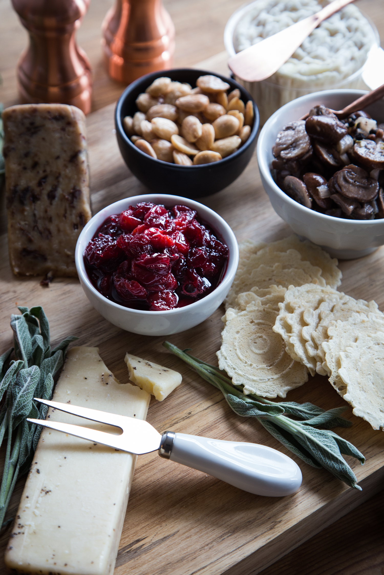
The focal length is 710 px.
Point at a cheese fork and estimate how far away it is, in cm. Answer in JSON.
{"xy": [190, 450], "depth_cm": 36.1}
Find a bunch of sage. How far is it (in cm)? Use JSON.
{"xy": [284, 424], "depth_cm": 38.7}
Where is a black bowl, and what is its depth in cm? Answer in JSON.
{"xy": [177, 172], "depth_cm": 46.1}
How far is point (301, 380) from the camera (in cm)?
40.7
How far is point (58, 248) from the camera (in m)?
0.464
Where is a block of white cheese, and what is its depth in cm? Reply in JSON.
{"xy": [152, 376], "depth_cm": 39.8}
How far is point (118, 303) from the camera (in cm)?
40.3
